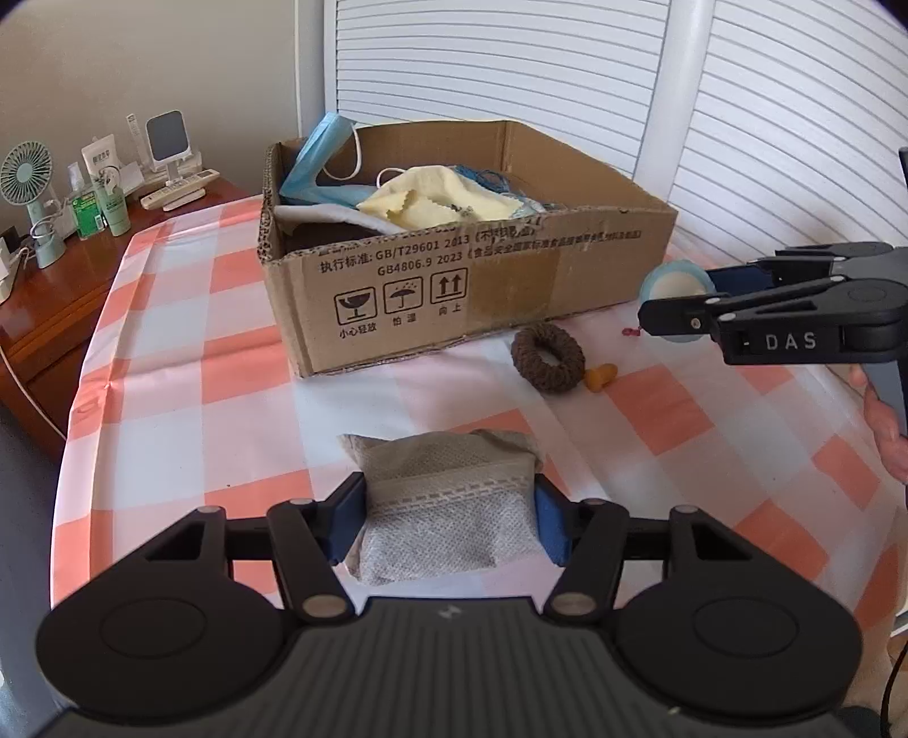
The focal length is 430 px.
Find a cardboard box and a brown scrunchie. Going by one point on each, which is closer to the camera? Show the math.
Cardboard box: at (354, 298), depth ~ 19.2 cm
Brown scrunchie: at (550, 377), depth ~ 21.5 cm
Depths: 19.2 < 21.5
Closer to the camera: cardboard box
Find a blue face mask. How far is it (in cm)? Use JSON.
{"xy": [301, 191], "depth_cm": 30.8}
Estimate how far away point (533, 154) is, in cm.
36.7
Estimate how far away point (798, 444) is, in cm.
19.9
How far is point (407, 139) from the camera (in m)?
0.363
